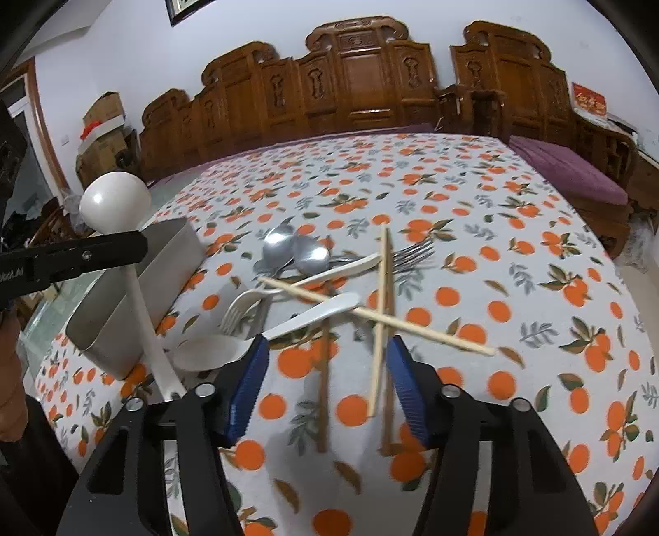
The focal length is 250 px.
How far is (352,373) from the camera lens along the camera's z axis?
158 millimetres

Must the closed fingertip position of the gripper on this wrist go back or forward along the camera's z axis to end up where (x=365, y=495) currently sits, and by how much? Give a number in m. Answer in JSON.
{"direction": "back", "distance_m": 0.030}

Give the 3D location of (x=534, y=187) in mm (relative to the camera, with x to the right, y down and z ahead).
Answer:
(327, -144, 282)

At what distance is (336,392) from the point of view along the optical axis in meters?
0.151

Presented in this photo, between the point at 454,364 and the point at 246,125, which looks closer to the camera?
the point at 454,364

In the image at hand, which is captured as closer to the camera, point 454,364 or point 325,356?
point 454,364

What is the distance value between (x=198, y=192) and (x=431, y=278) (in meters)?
0.557

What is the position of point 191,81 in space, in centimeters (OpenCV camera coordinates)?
(-89.8, -129.8, 110.5)

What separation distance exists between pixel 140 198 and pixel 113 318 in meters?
0.128

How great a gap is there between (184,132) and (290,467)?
1878 mm

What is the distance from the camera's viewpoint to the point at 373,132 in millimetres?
1015

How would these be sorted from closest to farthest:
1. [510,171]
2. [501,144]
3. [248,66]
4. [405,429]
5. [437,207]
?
[405,429], [437,207], [510,171], [501,144], [248,66]

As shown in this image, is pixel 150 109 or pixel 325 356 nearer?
pixel 325 356

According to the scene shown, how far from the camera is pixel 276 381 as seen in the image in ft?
0.537

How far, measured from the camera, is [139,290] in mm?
116

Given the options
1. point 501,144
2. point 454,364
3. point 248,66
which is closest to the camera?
point 454,364

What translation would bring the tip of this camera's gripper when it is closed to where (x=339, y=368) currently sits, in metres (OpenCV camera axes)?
(0.007, 0.024, 0.033)

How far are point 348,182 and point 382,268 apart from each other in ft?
0.669

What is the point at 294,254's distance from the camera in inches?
9.08

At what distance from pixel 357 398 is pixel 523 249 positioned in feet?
0.709

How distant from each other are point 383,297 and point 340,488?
14.1 cm

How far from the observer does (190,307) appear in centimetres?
23.7

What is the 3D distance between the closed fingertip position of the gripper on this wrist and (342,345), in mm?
48

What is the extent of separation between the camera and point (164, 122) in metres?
1.290

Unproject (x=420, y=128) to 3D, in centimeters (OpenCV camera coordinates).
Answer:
(41.7, -67.7, 94.4)

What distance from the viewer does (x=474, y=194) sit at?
286 mm

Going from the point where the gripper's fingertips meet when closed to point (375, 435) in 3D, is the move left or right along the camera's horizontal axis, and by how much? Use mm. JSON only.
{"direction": "right", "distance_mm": 27}
